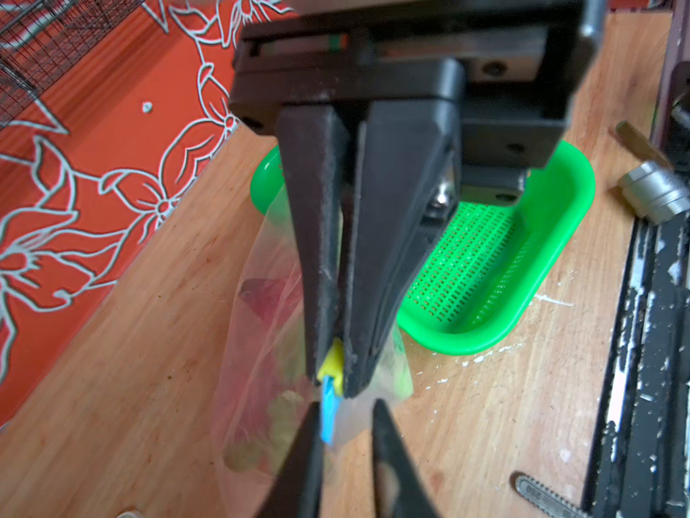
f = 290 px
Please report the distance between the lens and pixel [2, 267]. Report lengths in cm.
41.3 centimetres

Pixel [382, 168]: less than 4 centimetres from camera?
no

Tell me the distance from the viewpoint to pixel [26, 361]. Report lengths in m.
0.467 metres

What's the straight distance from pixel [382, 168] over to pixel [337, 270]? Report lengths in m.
0.033 metres

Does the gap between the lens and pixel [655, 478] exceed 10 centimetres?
yes

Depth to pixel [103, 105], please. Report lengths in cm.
45.2 centimetres

